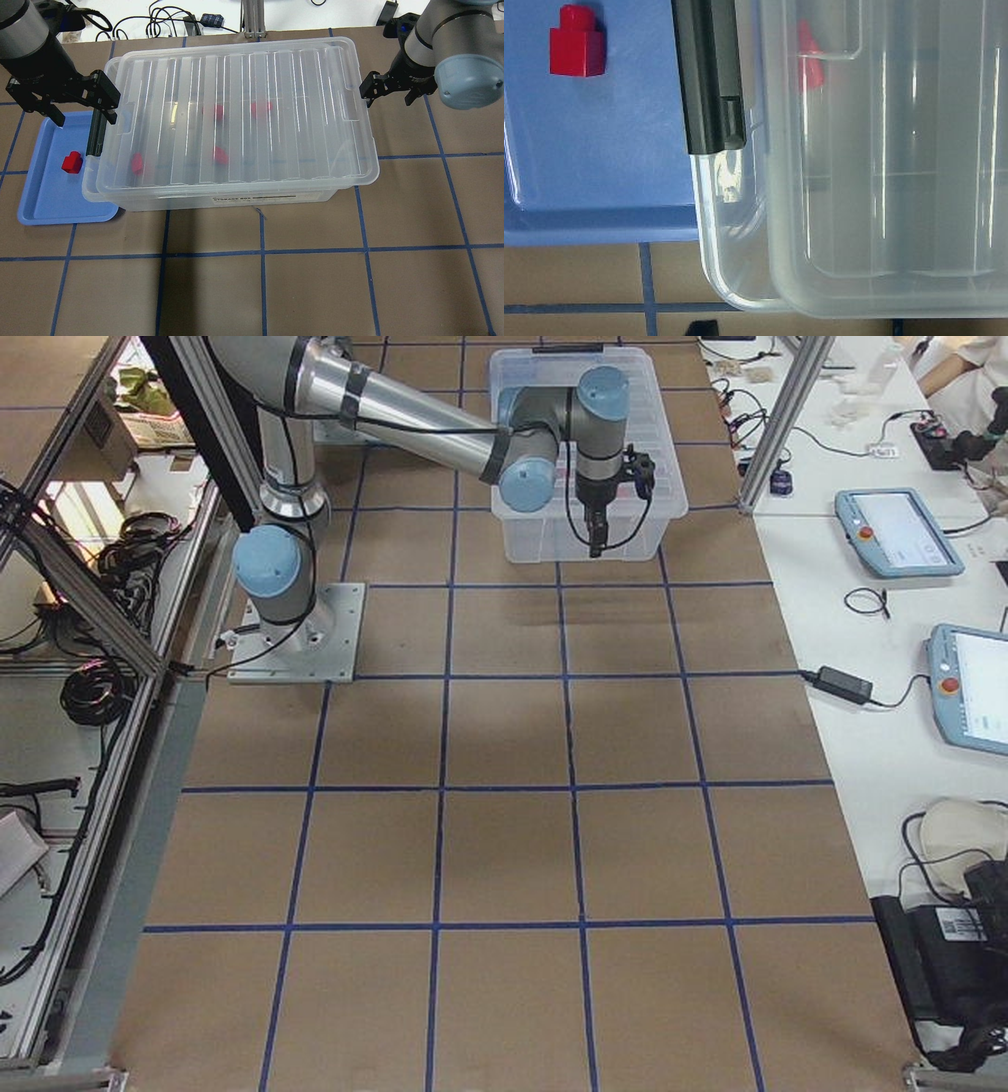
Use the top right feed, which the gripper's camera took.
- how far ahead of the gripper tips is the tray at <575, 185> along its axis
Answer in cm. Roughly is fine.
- about 31 centimeters
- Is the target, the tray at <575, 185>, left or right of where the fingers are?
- left
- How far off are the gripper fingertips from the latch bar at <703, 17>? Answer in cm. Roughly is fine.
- about 19 centimeters
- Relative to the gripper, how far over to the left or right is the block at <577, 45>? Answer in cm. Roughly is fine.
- 22 centimeters to the left
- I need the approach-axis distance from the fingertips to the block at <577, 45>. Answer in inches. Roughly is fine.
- about 11 inches
